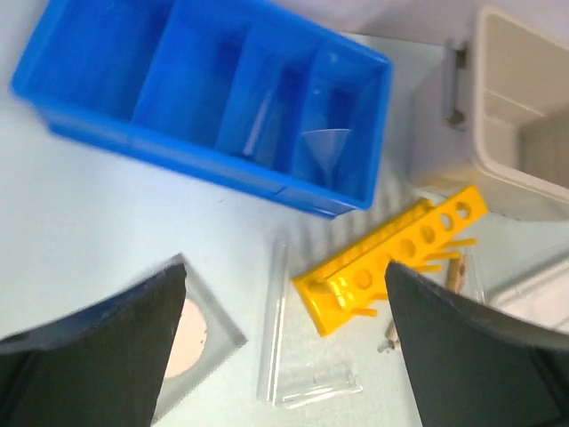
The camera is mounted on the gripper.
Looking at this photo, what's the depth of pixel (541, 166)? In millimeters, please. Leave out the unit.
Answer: 560
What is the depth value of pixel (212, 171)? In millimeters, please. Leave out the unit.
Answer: 366
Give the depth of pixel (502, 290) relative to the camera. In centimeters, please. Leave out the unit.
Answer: 51.4
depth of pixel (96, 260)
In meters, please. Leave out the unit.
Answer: 0.351
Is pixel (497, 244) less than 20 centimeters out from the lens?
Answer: no
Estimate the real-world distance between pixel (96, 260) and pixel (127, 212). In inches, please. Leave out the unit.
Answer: 2.3
